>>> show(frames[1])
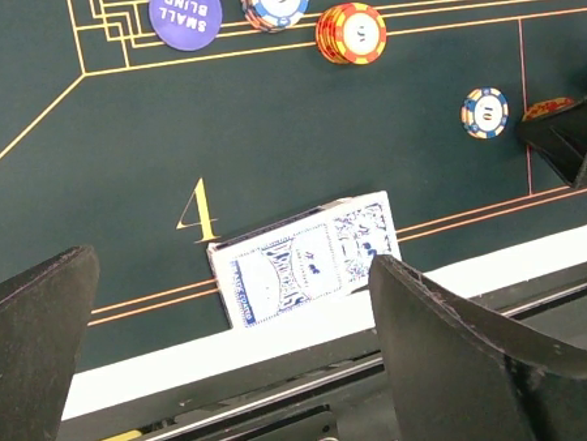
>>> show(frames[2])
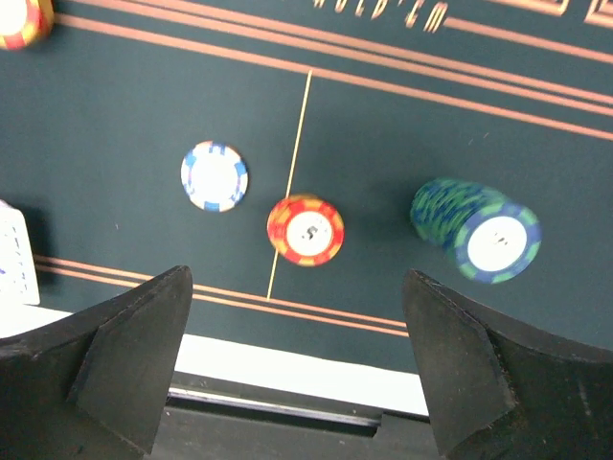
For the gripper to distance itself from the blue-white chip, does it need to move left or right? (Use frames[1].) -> left
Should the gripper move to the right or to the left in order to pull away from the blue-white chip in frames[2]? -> right
